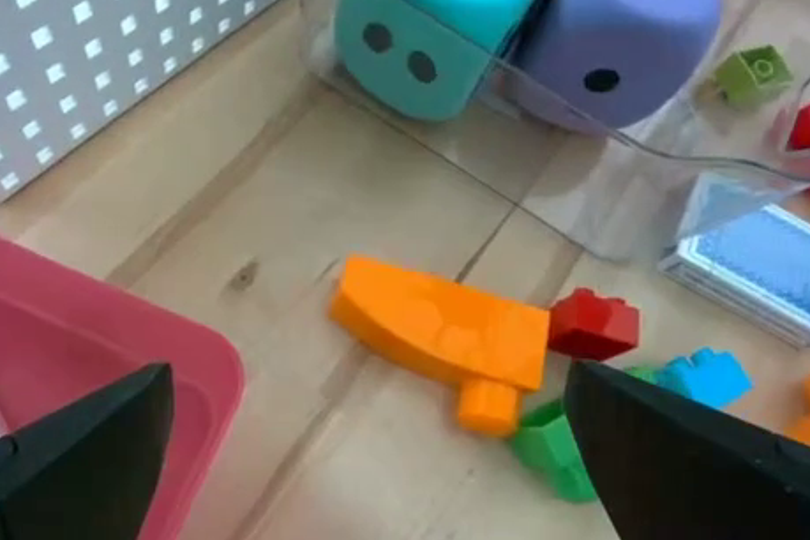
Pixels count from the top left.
In which direction and by how much should the end effector translate sideways to align with the small red block at (592, 322) in meters? Answer: 0.112 metres right
how far forward along the tool axis is the small red block at (592, 322) relative to the finger tips
Report lengths in meters. Answer: 0.141 metres
